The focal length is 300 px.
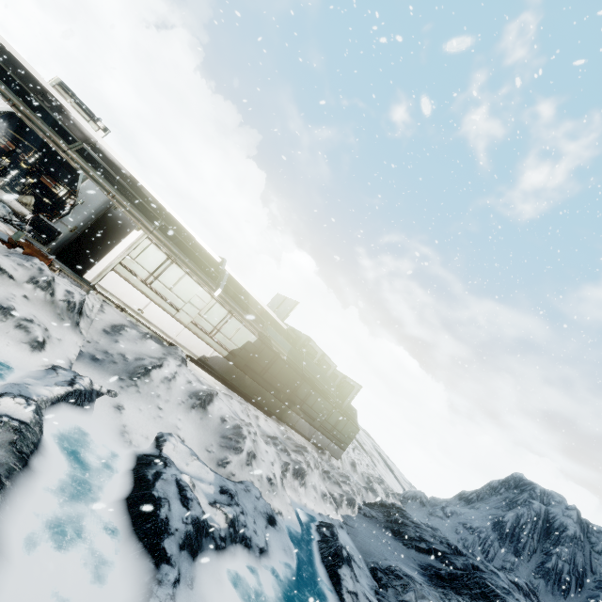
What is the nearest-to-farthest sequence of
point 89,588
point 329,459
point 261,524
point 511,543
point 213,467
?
point 89,588, point 261,524, point 213,467, point 329,459, point 511,543

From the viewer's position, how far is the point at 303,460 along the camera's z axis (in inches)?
533

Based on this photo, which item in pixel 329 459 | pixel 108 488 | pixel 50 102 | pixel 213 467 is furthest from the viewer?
pixel 329 459

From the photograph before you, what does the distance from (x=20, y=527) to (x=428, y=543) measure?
17.8 metres

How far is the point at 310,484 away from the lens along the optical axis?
13016mm

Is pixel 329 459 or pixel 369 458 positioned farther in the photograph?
pixel 369 458

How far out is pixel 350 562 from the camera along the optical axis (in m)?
8.80

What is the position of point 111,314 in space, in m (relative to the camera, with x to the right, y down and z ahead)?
(-6.84, 0.49, 10.86)

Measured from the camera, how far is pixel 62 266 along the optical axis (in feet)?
33.0

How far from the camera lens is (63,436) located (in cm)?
561

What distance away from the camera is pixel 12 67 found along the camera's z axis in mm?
10523

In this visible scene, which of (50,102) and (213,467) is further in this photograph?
(50,102)

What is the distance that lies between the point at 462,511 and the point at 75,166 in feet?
125

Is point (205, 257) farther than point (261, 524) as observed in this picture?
Yes

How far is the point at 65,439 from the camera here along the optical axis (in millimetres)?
5586

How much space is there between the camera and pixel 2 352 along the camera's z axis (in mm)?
5961

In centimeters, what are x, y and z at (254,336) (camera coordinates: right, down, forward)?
(-234, 177, 1511)

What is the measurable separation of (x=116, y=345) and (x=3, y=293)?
9.99 ft

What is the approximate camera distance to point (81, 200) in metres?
9.91

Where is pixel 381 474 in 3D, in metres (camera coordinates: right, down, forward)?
(9.55, 20.61, 35.75)

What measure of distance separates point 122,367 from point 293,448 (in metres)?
9.39

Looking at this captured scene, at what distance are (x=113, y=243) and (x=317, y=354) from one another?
13296 millimetres

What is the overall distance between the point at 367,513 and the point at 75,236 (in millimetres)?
18439
